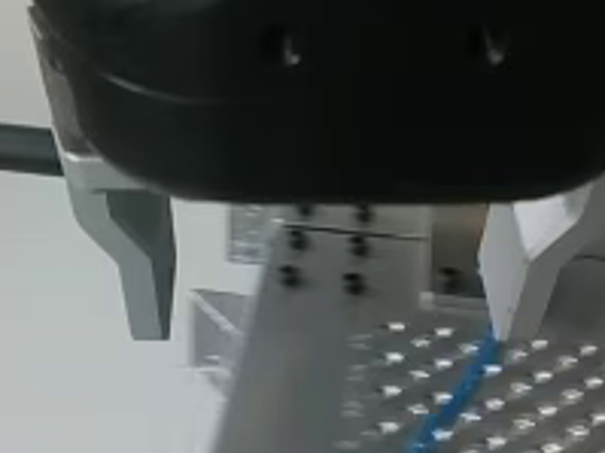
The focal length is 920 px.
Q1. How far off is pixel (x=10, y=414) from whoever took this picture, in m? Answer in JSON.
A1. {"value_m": 1.148}

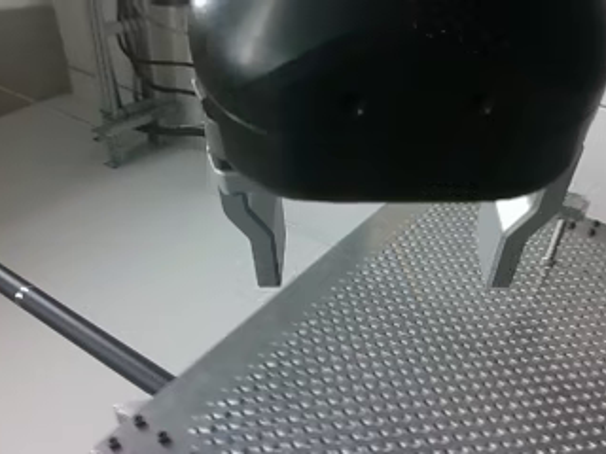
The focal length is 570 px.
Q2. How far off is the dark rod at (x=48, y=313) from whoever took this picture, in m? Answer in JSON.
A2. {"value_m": 0.703}

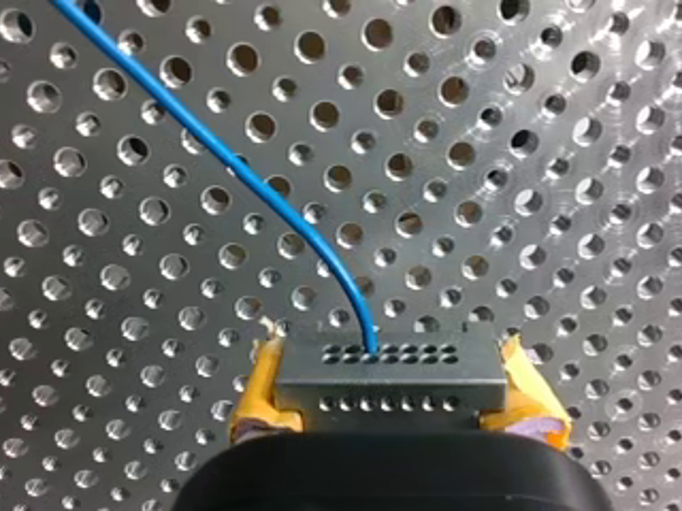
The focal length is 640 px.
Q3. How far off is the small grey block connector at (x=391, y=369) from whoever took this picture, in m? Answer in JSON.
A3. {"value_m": 0.123}

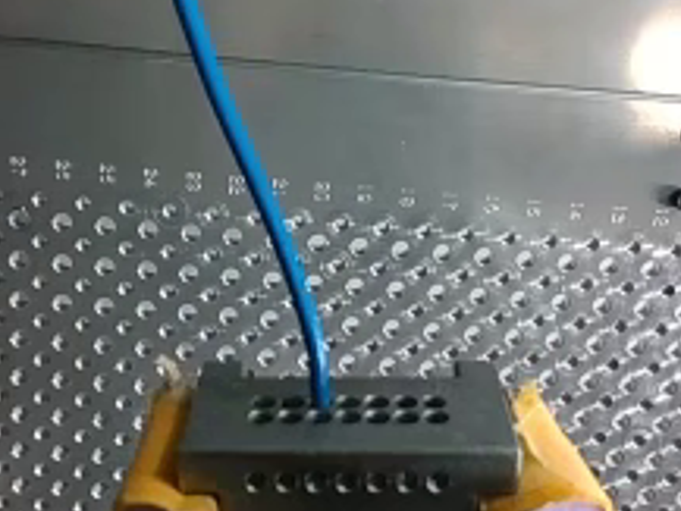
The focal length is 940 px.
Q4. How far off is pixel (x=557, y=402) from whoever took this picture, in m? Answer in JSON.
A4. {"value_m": 0.473}

